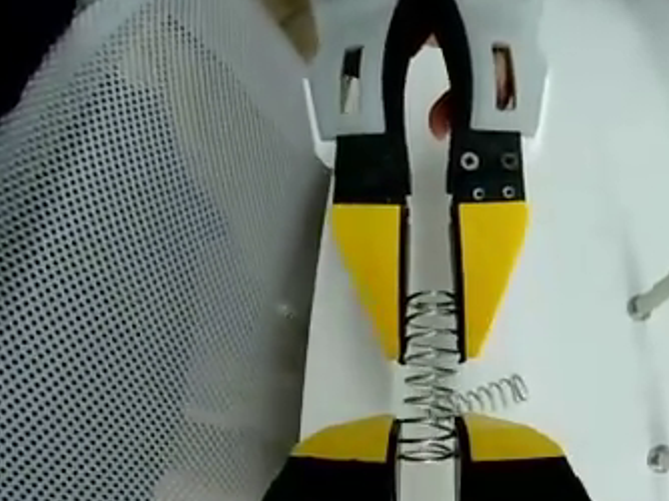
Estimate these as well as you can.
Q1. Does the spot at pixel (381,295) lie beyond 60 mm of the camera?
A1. Yes.

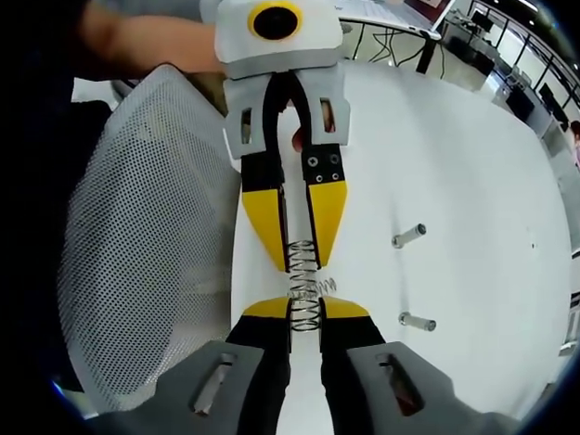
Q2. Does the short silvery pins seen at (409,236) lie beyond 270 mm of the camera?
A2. No.

